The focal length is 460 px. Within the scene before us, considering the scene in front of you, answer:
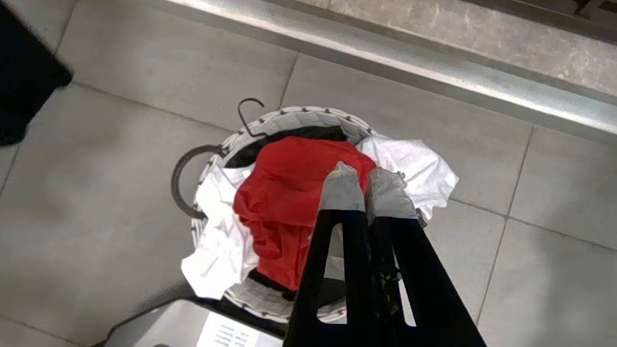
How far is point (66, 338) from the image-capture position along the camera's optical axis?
1106 millimetres

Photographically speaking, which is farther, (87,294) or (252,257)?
(87,294)

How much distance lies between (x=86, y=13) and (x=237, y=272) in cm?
87.9

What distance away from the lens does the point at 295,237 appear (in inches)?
26.64

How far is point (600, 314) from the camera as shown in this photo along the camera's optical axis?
1.024m

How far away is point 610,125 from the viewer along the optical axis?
1.005 m

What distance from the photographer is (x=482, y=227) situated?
1076mm

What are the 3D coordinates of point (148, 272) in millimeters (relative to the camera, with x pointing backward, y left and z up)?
(-1116, 383, -238)

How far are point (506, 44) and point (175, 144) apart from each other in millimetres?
771

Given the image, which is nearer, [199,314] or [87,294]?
[199,314]

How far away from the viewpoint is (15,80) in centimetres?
60.1

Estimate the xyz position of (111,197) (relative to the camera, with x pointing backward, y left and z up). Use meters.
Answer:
(-1.155, 0.482, -0.060)

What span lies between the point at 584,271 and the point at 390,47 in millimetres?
679

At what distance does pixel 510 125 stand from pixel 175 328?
34.15 inches

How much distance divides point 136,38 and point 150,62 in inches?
3.04

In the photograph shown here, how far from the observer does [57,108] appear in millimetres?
1202

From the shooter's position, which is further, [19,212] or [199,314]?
[19,212]

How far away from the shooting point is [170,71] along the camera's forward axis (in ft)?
3.896

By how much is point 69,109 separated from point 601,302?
136.8 cm

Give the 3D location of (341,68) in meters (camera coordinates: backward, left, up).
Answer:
(-1.149, -0.083, 0.255)

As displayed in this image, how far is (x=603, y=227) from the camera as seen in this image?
3.459 feet
